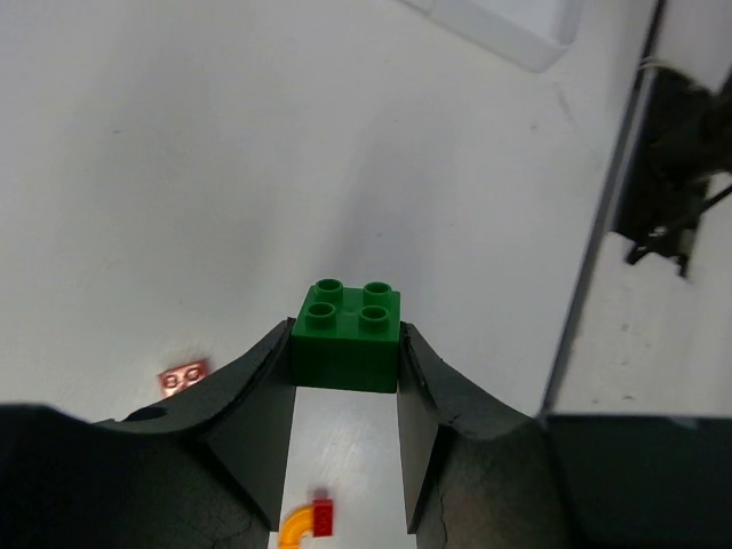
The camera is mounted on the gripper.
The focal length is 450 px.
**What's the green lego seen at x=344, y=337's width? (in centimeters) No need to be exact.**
3

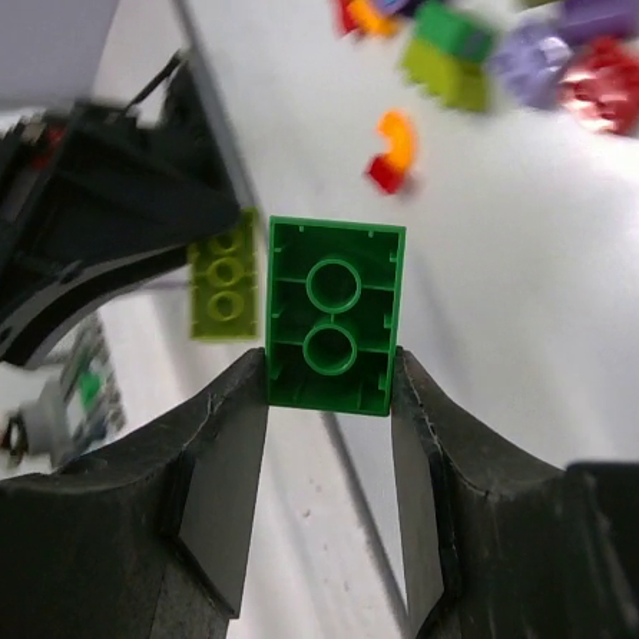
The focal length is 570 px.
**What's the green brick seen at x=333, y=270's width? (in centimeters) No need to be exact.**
3

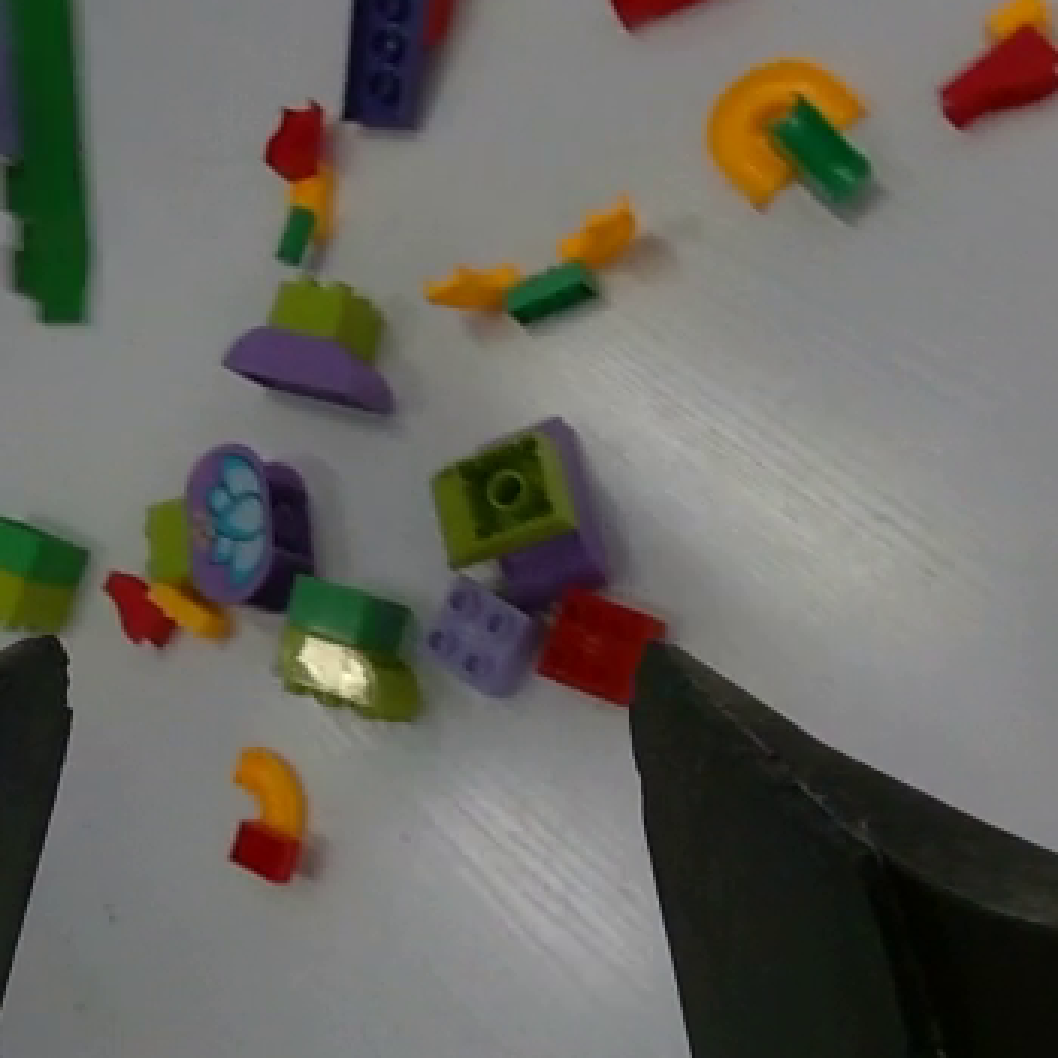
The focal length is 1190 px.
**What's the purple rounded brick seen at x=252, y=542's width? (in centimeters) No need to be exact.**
5

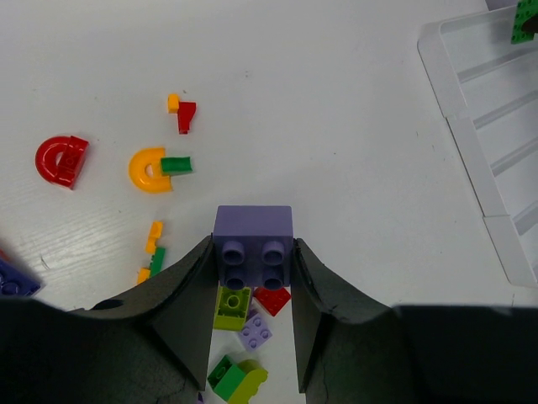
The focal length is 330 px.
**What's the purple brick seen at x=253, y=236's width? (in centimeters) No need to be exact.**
3

